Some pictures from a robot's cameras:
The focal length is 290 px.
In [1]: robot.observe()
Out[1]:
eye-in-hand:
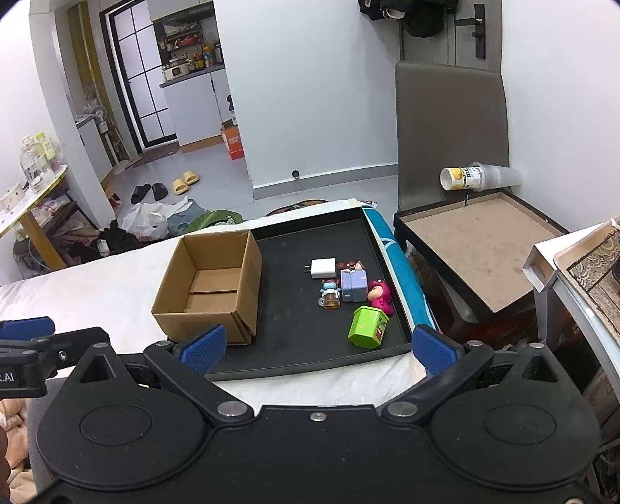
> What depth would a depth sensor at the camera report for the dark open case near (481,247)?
roughly 59.0 cm
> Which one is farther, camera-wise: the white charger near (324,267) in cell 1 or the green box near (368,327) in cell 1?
the white charger
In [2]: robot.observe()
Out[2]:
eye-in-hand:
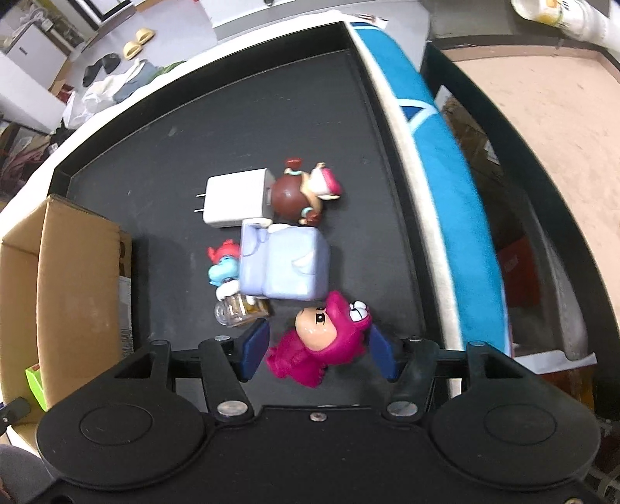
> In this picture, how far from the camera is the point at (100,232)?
roughly 17.7 cm
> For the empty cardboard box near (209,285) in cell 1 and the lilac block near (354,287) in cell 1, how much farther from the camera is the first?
roughly 8.6 cm
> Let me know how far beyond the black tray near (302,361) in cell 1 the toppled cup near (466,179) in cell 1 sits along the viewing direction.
roughly 25.1 cm
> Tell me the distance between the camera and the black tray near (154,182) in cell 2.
roughly 23.7 cm
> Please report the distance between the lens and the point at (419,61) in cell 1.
roughly 109.5 cm
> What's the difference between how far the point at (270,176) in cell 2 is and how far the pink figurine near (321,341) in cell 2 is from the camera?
roughly 6.3 cm
